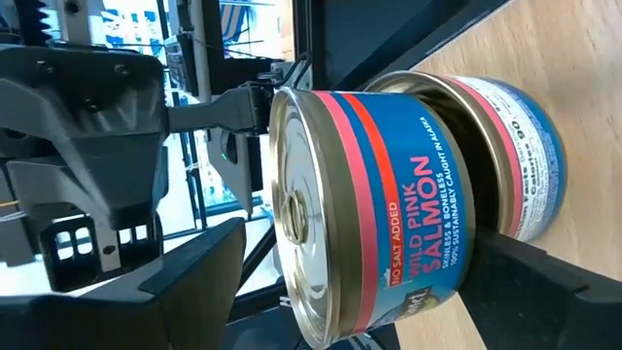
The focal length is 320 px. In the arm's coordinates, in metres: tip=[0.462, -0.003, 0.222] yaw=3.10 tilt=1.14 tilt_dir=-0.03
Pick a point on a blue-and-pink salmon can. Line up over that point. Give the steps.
Blue-and-pink salmon can: at (390, 214)
Where the gripper would land: (344, 229)
Gap right in the picture ≈ 0.027 m
Gap up in the picture ≈ 0.020 m
Picture right, in the arm's axes = (cos(yaw), sin(yaw)) = (cos(3.10), sin(3.10)) = (-0.999, 0.042)
Picture up, in the arm's axes = (-sin(yaw), cos(yaw)) = (-0.042, -0.999)
Move = gap right · picture right + gap up · picture up = 0.027 · (-0.999, 0.042) + 0.020 · (-0.042, -0.999) = (-0.028, -0.019) m
Target = tip + move = (0.462, -0.003) + (-0.028, -0.019) = (0.434, -0.022) m
Distance to move = √((-0.028)² + (-0.019)²) = 0.034 m
Lined up before the move (within 0.02 m)? 0.034 ≥ 0.02, so no
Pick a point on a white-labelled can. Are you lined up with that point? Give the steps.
White-labelled can: at (505, 159)
Where the gripper would land: (344, 229)
Gap right in the picture ≈ 0.026 m
Gap up in the picture ≈ 0.028 m
Picture right, in the arm's axes = (cos(yaw), sin(yaw)) = (cos(3.10), sin(3.10)) = (-0.999, 0.042)
Picture up, in the arm's axes = (-sin(yaw), cos(yaw)) = (-0.042, -0.999)
Move = gap right · picture right + gap up · picture up = 0.026 · (-0.999, 0.042) + 0.028 · (-0.042, -0.999) = (-0.027, -0.027) m
Target = tip + move = (0.462, -0.003) + (-0.027, -0.027) = (0.435, -0.030) m
Distance to move = √((-0.027)² + (-0.027)²) = 0.038 m
Lined up (within 0.02 m)? 0.038 ≥ 0.02, so no
